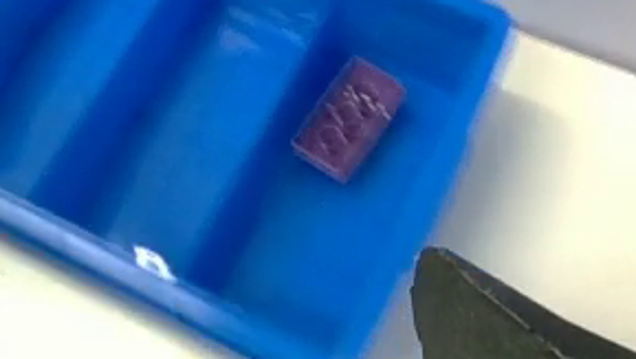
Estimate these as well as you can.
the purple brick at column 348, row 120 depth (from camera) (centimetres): 45.6
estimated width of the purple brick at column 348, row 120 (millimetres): 36
